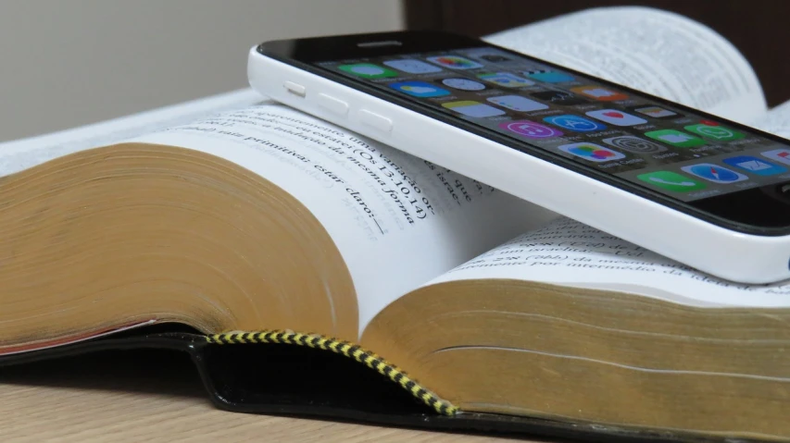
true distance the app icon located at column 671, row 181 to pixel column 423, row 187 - 51 millimetres
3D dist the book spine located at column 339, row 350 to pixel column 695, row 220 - 66 millimetres
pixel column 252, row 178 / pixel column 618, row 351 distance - 72 millimetres
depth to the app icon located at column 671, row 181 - 238 millimetres
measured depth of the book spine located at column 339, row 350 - 236 millimetres
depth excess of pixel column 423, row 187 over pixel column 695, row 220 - 41 millimetres
